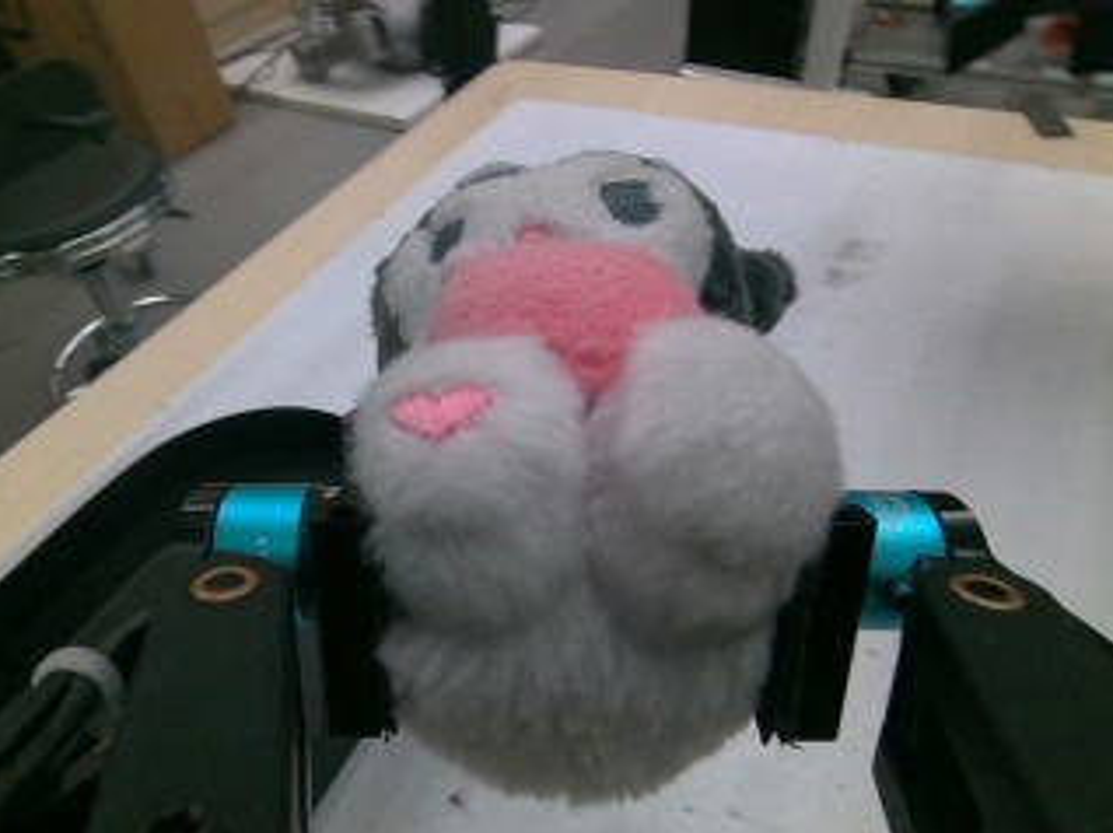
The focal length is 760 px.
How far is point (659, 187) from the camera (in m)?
0.090
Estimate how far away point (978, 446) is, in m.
0.329
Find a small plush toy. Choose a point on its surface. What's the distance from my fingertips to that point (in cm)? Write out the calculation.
Where the fingertips would meet: at (548, 470), depth ≈ 11.4 cm
Small plush toy: at (593, 460), depth ≈ 6.4 cm
Ahead = object depth - fingertip depth = 6.4 - 11.4 = -5.0 cm
Right of the fingertips ≈ 0.0 cm
Down from the fingertips ≈ -0.4 cm
Total distance = √(ahead² + right² + down²) = √((-5.0)² + 0.0² + (-0.4)²) = 5.0 cm
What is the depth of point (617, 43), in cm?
243.0
